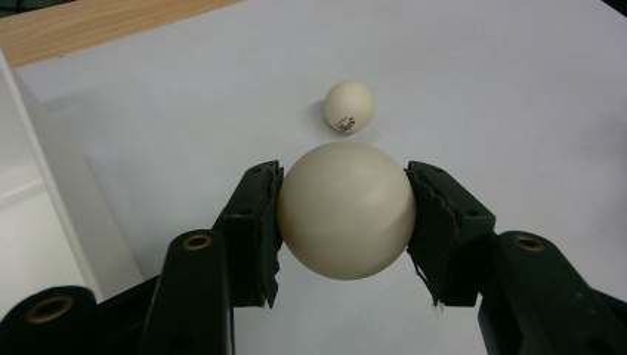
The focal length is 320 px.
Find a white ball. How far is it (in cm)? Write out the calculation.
Location: (349, 99)
Edges: (331, 124), (367, 87)
Apparent span = √((367 − 331)² + (124 − 87)²) = 52 px
Physical span ≈ 3.9 cm
Depth = focal length × physical span ÷ apparent span = 320 × 3.9 ÷ 52 = 24.0 cm
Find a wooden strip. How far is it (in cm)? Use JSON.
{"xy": [45, 33], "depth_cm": 30.0}
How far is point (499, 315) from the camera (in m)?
0.065
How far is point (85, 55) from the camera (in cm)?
26.7
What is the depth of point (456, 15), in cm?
36.9
